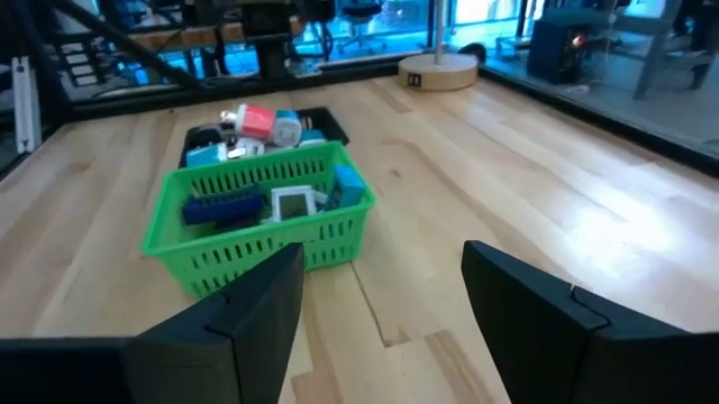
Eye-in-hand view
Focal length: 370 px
Q1. Along the approach axis, how far is the black tray at [198, 138] ahead of the jaws, in cm? Roughly is fine.
A1. It's 27 centimeters.

Q2. How far should you strafe to line up with the black tray at [198, 138], in cm? Roughly is fine.
A2. Estimate: 17 centimeters to the left.

